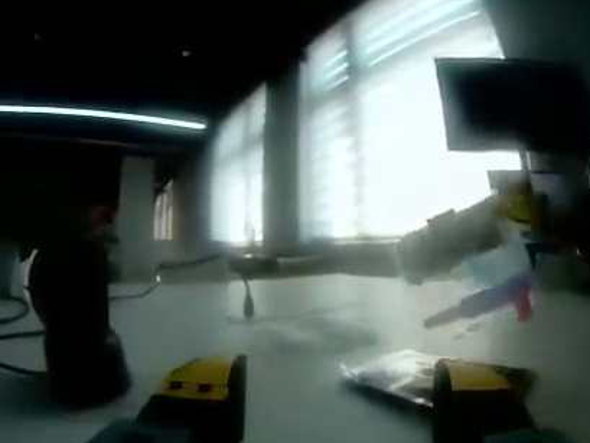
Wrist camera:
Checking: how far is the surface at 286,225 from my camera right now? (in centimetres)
257.7 centimetres

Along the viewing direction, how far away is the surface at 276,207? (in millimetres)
2739 millimetres

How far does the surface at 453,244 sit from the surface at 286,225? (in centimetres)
228.3 centimetres

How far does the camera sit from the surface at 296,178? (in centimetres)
248.9 centimetres

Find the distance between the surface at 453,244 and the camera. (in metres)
0.307 metres

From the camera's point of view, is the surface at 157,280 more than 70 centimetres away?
Yes

